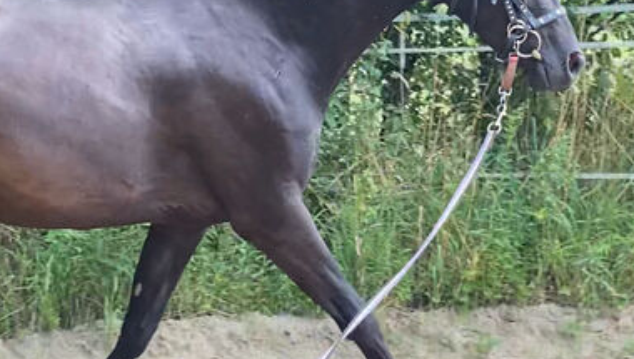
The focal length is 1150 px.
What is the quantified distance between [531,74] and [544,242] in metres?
2.05

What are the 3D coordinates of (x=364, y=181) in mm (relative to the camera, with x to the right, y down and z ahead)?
(250, 9, 6005)

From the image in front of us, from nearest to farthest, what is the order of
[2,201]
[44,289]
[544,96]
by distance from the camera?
[2,201], [44,289], [544,96]

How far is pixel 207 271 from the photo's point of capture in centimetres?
574

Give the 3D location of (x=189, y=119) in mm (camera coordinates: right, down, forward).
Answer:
(-419, -197, 3774)

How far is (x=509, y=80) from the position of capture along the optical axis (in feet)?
12.4

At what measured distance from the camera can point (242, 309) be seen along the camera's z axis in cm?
567

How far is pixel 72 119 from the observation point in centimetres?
366

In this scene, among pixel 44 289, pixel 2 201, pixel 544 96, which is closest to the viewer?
pixel 2 201

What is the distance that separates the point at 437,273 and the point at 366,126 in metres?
0.97

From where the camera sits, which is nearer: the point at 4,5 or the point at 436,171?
the point at 4,5

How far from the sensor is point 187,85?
3.78 m

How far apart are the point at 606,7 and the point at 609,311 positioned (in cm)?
208

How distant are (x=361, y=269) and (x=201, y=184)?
77.4 inches

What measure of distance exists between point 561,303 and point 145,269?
95.8 inches

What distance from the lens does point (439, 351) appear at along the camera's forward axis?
17.8 ft

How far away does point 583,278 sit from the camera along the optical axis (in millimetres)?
5705

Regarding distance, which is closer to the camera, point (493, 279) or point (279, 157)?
point (279, 157)

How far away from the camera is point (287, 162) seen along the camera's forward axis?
380cm

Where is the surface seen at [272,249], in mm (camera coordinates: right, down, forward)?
(-148, 235, 3843)

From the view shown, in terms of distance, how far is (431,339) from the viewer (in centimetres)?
548

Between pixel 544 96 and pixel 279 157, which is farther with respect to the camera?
pixel 544 96

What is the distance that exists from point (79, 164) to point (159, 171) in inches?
10.5
